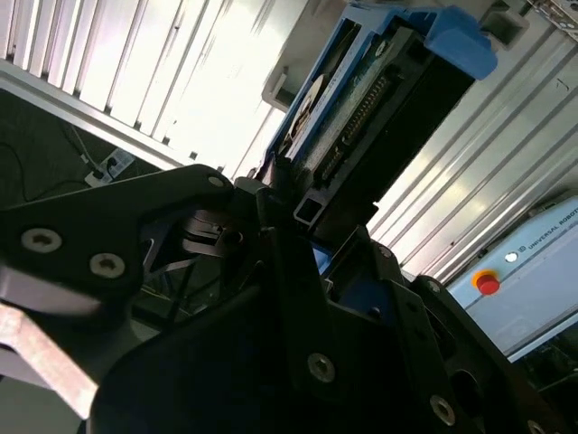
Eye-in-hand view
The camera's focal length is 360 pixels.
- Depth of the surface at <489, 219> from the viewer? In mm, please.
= 523
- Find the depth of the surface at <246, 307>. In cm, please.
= 7.8
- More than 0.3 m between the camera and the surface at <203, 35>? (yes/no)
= Yes
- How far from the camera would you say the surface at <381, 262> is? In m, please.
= 0.117
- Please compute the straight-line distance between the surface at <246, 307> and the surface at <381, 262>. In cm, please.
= 5.6
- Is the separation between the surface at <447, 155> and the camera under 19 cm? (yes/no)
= No
